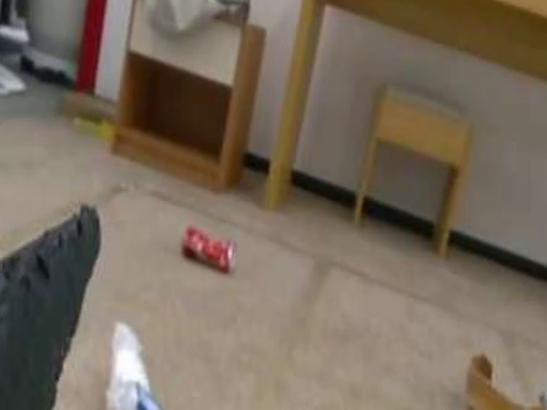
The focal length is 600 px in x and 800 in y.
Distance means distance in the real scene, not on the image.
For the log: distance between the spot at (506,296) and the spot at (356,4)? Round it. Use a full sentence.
The straight-line distance between the spot at (506,296) and the spot at (356,4) is 1.0 metres.
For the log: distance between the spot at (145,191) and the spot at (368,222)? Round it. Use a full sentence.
The straight-line distance between the spot at (145,191) and the spot at (368,222) is 0.9 metres.
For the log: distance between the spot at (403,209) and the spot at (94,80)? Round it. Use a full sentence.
The straight-line distance between the spot at (403,209) and the spot at (94,80) is 1.4 metres.
